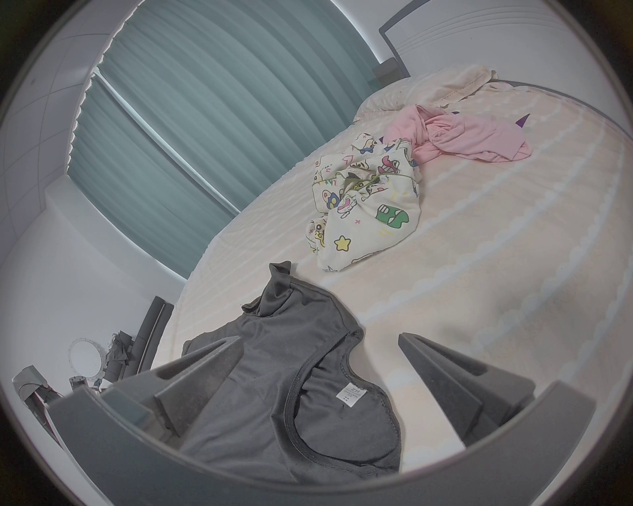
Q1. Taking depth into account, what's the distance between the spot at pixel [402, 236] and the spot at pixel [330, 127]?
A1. Estimated: 1.394 meters.

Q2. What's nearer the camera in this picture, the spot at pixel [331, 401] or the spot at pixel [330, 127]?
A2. Going with the spot at pixel [331, 401].

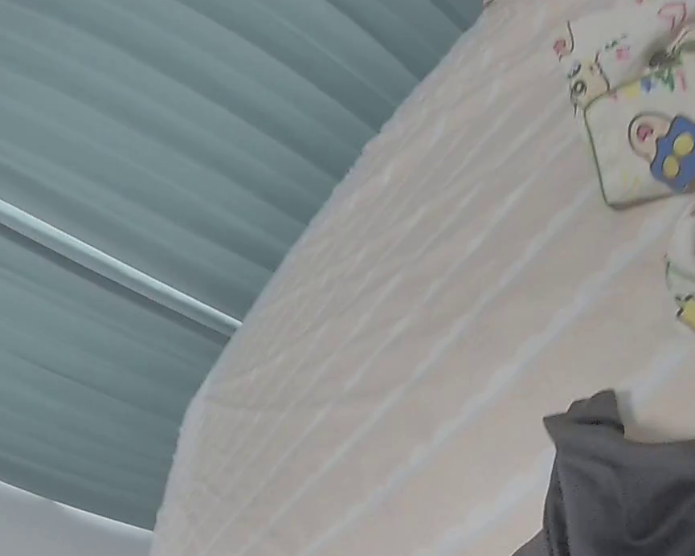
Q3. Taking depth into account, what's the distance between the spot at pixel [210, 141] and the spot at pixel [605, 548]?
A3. Estimated: 1.436 meters.

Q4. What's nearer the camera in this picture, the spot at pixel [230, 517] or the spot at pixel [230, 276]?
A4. Going with the spot at pixel [230, 517].

